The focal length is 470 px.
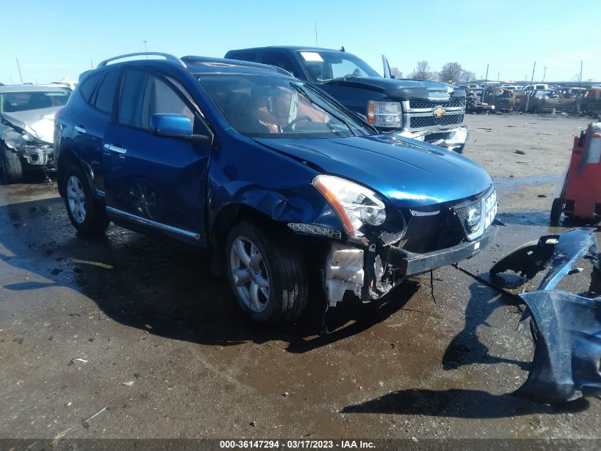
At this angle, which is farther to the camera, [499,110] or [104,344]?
[499,110]

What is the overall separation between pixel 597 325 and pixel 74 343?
3156 mm

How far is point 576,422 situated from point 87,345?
2.92m

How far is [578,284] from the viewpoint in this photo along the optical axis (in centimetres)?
403

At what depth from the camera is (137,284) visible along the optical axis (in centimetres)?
410

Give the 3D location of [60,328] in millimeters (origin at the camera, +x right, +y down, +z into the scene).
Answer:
(-1716, 739, 3359)

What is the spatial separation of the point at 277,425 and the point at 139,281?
2.27 m

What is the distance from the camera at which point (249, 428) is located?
2.37 metres

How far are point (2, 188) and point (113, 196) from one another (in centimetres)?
554

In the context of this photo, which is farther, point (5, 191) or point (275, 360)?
point (5, 191)

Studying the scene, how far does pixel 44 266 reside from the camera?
15.1 ft

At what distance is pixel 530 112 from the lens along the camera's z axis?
102 feet

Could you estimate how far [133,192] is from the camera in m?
4.08

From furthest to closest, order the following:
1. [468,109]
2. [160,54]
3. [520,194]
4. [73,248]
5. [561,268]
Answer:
[468,109]
[520,194]
[73,248]
[160,54]
[561,268]

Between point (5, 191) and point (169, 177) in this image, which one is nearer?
point (169, 177)

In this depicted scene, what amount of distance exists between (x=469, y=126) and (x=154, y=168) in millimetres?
20149

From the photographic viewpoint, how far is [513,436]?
90.1 inches

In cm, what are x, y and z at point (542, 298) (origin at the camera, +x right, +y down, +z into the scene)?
(123, 37, 238)

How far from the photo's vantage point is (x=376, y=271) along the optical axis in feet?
9.02

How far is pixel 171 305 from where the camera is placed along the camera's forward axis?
3692 mm

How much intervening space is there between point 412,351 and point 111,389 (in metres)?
1.85

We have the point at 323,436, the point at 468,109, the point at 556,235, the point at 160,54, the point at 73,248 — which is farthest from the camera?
the point at 468,109

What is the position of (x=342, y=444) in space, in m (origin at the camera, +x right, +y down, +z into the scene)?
(0.20, 1.05, 2.25)
